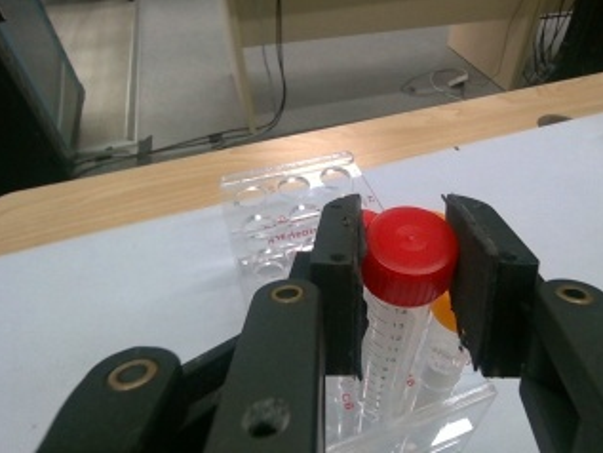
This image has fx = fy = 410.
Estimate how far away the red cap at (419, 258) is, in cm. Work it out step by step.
Actual size ≈ 2.0 cm
Edge pixels: (368, 251), (455, 263)
Size in pixels = √((455 − 368)² + (263 − 251)²) = 88 px
Distance from the camera = focal length × actual size ÷ size in pixels = 410 × 2.0 ÷ 88 = 9.3 cm
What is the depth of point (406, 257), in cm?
9.6
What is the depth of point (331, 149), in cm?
40.4
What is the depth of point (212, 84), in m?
1.87
